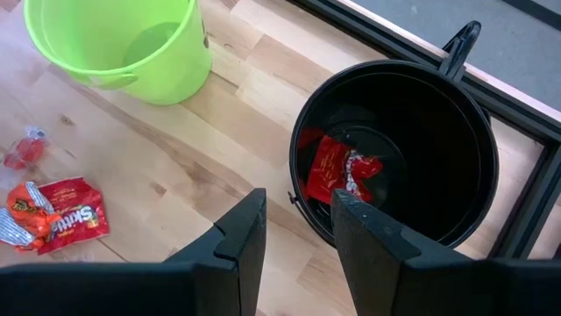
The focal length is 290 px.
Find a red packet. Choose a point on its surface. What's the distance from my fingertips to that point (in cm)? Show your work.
Where the fingertips would meet: pixel (306, 204), depth ~ 10.9 cm
Red packet: pixel (76, 201), depth ~ 31.4 cm
Ahead = object depth - fingertip depth = 31.4 - 10.9 = 20.5 cm
Right of the fingertips ~ -23.6 cm
Down from the fingertips ~ 3.2 cm
Total distance = sqrt(ahead**2 + right**2 + down**2) = sqrt(20.5**2 + (-23.6)**2 + 3.2**2) = 31.4 cm
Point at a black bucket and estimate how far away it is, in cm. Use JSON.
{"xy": [392, 106], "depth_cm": 26.8}
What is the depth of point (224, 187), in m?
0.32
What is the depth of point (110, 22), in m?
0.32
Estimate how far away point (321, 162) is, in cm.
30.0
